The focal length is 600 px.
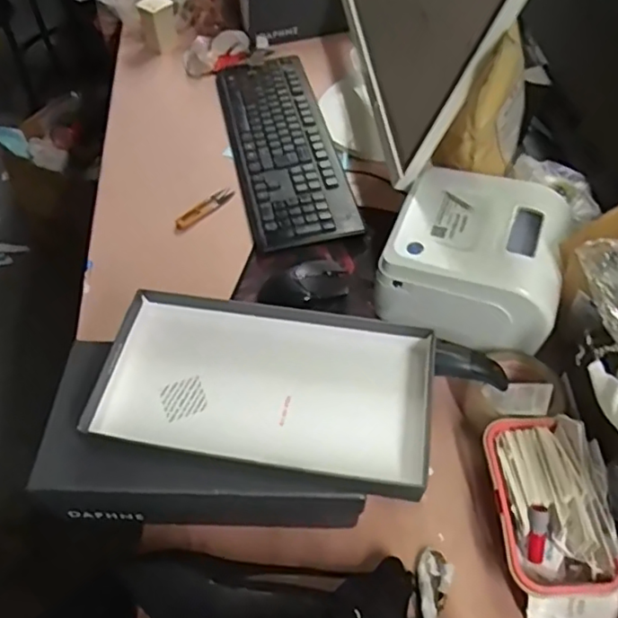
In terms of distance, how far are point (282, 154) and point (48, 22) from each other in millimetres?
1824

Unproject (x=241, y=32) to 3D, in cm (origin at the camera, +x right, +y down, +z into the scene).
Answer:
(-12.2, -49.6, 107.9)

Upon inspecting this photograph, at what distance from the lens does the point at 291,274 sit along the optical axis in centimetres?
74.7

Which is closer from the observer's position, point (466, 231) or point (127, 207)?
point (466, 231)

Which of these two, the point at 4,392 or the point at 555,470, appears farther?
the point at 4,392

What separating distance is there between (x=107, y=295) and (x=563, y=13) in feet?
2.309

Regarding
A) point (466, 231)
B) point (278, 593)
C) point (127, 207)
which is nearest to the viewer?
point (278, 593)

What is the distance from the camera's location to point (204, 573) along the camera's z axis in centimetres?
52.9

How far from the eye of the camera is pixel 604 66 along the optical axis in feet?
2.572

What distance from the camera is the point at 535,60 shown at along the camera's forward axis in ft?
2.796

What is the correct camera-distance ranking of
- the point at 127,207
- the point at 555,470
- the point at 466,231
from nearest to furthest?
the point at 555,470 < the point at 466,231 < the point at 127,207

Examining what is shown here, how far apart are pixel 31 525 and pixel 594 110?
126.5 centimetres

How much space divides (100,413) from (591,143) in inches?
28.04

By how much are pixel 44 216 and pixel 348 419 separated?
1.341m

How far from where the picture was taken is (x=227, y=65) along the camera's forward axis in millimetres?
1077

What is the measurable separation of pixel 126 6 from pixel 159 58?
17.6 centimetres

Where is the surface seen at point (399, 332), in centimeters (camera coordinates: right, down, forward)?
(9.2, 2.4, 61.3)

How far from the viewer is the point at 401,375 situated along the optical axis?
0.579 metres

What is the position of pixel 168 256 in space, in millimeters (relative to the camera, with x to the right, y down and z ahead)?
(-194, -72, 829)

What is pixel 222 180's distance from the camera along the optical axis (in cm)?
89.4

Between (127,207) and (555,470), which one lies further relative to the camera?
(127,207)

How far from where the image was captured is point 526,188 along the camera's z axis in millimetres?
690

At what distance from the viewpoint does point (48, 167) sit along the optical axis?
148.3 cm
